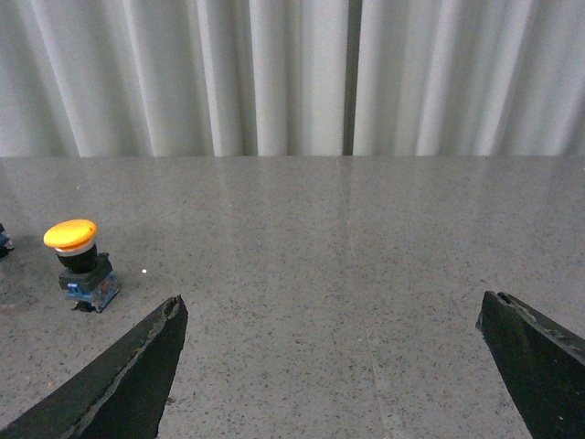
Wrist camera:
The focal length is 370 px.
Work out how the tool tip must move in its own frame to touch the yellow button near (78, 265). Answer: 18.6 cm to the left; 11.0 cm down; 16.5 cm forward.
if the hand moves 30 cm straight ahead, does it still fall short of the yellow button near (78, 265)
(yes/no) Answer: No.
